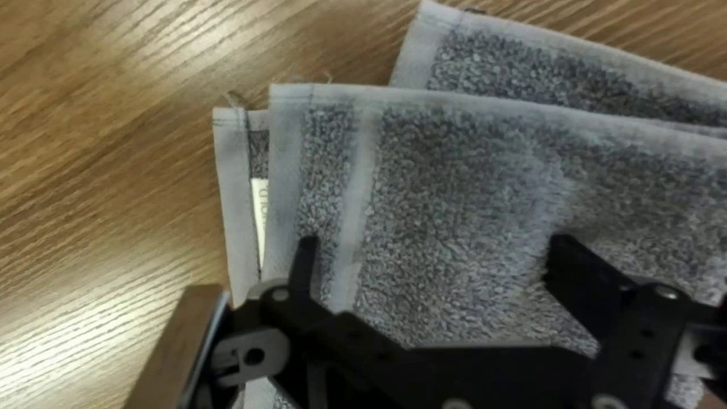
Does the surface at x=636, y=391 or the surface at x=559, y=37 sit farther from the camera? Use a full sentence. Seen from the camera, of the surface at x=636, y=391 and the surface at x=559, y=37 the further one is the surface at x=559, y=37.
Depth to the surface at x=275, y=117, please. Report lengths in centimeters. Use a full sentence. The distance from the camera to the surface at x=275, y=117 is 16.4 centimeters.
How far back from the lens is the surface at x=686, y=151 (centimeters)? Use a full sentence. The camera sees the surface at x=686, y=151 at a depth of 14.8 centimeters.
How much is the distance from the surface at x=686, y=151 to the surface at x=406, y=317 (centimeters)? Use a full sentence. The real-world distance between the surface at x=686, y=151 and the surface at x=406, y=317 is approximately 12.1 centimeters.
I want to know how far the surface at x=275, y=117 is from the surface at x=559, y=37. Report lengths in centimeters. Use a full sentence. The segment joining the surface at x=275, y=117 and the surface at x=559, y=37 has a length of 11.1 centimeters.
